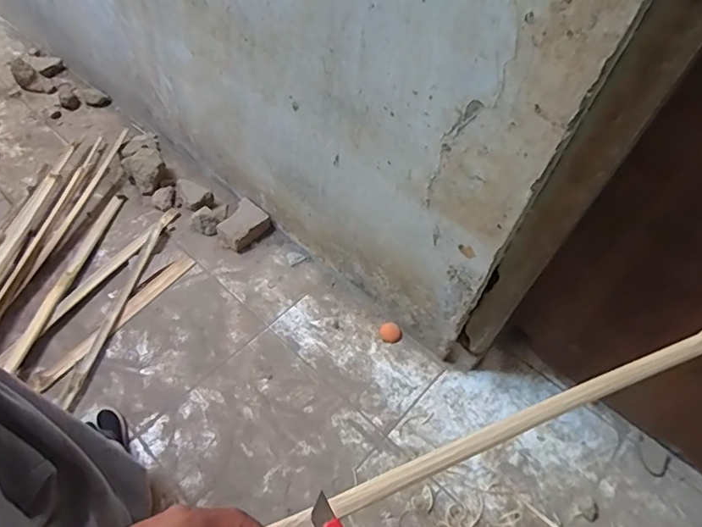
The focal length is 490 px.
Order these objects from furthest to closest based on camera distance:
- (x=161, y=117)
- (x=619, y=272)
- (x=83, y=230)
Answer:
(x=161, y=117), (x=83, y=230), (x=619, y=272)

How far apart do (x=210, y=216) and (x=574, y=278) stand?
729 mm

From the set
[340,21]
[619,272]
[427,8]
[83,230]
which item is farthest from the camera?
[83,230]

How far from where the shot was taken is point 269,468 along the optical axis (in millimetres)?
798

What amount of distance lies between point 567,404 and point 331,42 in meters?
0.53

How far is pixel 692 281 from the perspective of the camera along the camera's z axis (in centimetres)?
69.3

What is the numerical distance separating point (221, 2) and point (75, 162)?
618 millimetres

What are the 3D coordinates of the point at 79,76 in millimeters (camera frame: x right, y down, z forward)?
(-785, -539, 1360)

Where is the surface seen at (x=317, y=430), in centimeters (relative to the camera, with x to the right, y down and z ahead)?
(-5.8, 28.8, 84.6)

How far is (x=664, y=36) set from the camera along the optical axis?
0.45 meters

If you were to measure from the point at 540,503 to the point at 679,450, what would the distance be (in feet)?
0.85

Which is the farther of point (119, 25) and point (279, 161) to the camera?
point (119, 25)

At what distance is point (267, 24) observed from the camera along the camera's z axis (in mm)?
735

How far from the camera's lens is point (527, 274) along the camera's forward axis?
715mm

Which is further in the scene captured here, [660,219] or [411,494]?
[411,494]

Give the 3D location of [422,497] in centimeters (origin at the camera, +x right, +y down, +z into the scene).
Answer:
(11.1, 37.3, 79.5)

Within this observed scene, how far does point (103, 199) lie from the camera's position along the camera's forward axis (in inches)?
43.20

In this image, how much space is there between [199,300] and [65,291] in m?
0.27

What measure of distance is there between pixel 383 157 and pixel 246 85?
305 mm

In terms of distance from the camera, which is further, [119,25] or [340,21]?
[119,25]

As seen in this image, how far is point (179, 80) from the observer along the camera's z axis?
990 mm

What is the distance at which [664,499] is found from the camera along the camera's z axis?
0.84 meters

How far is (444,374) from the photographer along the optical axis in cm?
93.2
